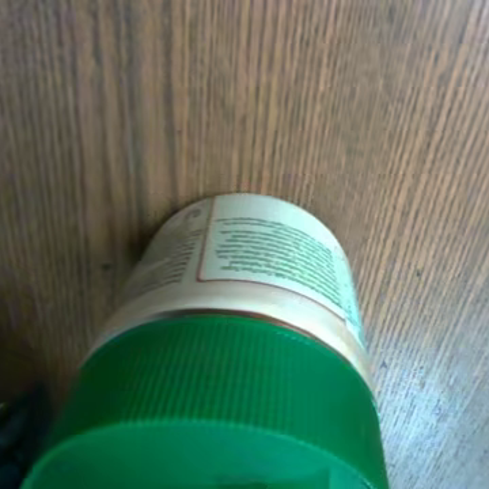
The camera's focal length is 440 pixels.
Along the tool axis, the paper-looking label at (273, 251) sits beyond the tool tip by two centimetres.
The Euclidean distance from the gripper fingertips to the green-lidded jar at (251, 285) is three centimetres.
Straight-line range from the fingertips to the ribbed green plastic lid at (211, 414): three centimetres.
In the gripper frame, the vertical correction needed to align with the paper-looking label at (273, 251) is three centimetres up.
